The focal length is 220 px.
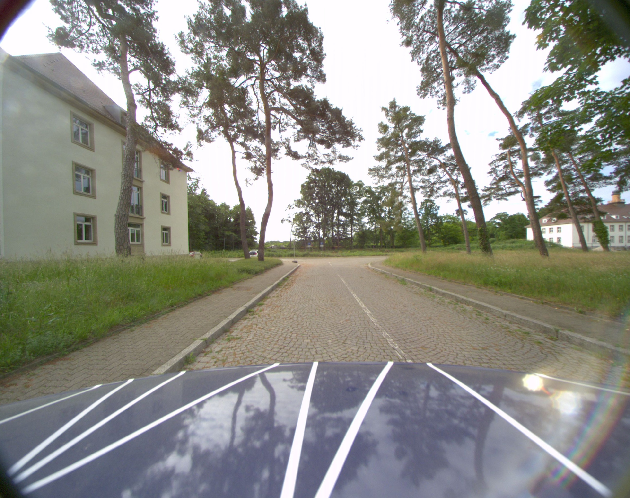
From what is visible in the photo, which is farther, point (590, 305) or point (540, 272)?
point (540, 272)

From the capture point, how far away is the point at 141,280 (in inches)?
262

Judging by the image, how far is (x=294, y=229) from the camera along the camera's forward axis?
7349cm

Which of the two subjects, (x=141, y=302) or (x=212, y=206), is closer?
(x=141, y=302)

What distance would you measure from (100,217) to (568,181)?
5895 centimetres

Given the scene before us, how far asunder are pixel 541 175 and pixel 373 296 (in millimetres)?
40434

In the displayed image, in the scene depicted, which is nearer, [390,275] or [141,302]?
[141,302]

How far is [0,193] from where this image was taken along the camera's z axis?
1178cm

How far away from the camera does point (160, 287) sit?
6.32 m

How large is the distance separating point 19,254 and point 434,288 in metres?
21.7

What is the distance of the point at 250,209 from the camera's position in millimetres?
71408

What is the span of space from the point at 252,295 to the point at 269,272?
701 centimetres

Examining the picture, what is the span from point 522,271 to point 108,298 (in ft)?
47.7

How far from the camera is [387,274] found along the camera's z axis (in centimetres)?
1374

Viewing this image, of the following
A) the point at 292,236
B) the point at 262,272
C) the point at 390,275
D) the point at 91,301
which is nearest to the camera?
the point at 91,301

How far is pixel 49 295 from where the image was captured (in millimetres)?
4259

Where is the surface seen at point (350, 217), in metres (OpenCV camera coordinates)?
(12.41, -12.17, 79.23)

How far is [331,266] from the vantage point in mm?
21435

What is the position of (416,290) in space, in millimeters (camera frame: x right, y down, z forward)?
(4203, 1628, 9296)

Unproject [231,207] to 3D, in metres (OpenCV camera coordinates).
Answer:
(-28.41, -14.94, 74.50)

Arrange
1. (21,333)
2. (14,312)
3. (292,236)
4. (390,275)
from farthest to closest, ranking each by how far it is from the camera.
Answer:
(292,236)
(390,275)
(14,312)
(21,333)

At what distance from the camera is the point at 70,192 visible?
49.1 feet

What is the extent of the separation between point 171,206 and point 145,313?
25.0 meters
